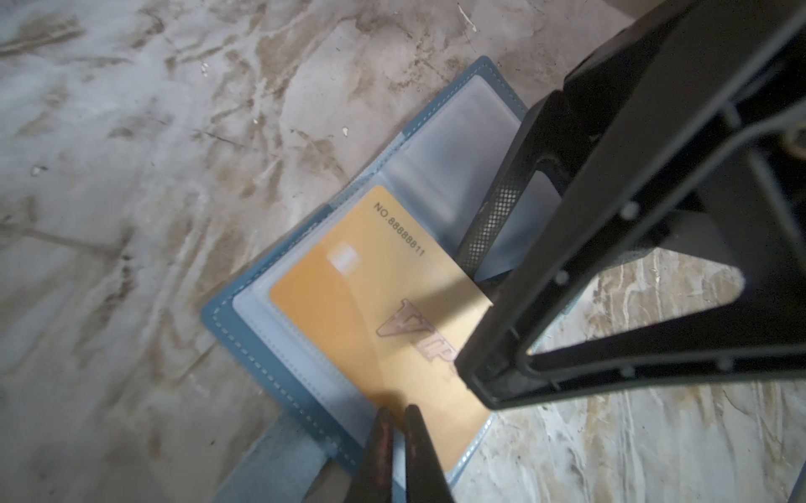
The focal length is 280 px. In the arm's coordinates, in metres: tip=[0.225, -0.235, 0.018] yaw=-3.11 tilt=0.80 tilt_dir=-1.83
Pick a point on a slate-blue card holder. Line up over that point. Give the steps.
Slate-blue card holder: at (244, 313)
Spot straight below the gripper: (386, 421)
Gap right in the image ≈ -0.051 m
Gap up in the image ≈ 0.035 m
Image right, in the arm's axes = (cos(yaw), sin(yaw)) = (cos(-3.11), sin(-3.11)) = (-1.000, -0.032)
Image up, in the arm's axes = (-sin(yaw), cos(yaw)) = (0.032, -1.000)
Move = gap right × image right + gap up × image up = -0.051 × (-1.000, -0.032) + 0.035 × (0.032, -1.000) = (0.052, -0.033) m
Goal = tip + move = (0.225, -0.235) + (0.052, -0.033) = (0.277, -0.268) m
Distance to move = √(0.052² + (-0.033)²) = 0.062 m
Lined up to begin with (within 0.02 m)? 0.062 ≥ 0.02, so no
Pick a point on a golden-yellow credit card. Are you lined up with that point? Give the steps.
Golden-yellow credit card: at (370, 305)
Spot straight below the gripper: (386, 421)
Gap right in the image ≈ -0.010 m
Gap up in the image ≈ 0.037 m
Image right, in the arm's axes = (cos(yaw), sin(yaw)) = (cos(-3.11), sin(-3.11)) = (-1.000, -0.032)
Image up, in the arm's axes = (-sin(yaw), cos(yaw)) = (0.032, -1.000)
Move = gap right × image right + gap up × image up = -0.010 × (-1.000, -0.032) + 0.037 × (0.032, -1.000) = (0.011, -0.037) m
Goal = tip + move = (0.225, -0.235) + (0.011, -0.037) = (0.236, -0.272) m
Distance to move = √(0.011² + (-0.037)²) = 0.039 m
Lined up (within 0.02 m)? 0.039 ≥ 0.02, so no
